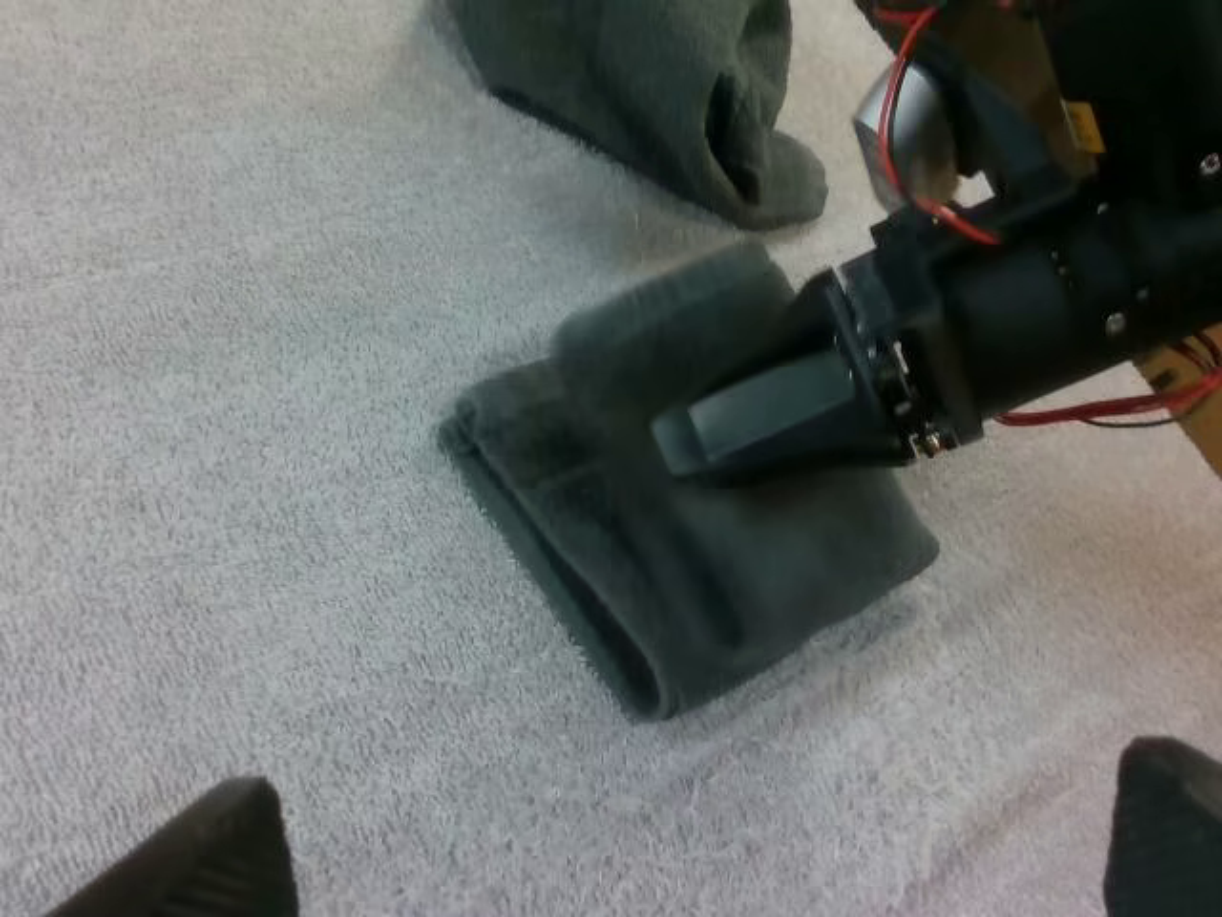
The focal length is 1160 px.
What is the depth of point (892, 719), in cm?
42.2
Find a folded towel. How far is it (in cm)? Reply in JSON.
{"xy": [631, 501], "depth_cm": 38.4}
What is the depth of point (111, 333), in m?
0.354
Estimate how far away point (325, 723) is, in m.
0.329
